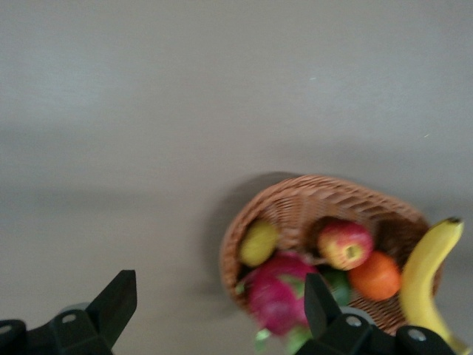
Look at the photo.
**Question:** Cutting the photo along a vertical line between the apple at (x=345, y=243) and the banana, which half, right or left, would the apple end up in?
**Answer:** left

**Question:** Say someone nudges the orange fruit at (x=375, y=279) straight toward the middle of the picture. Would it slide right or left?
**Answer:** left

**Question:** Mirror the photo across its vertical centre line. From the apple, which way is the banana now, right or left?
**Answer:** left

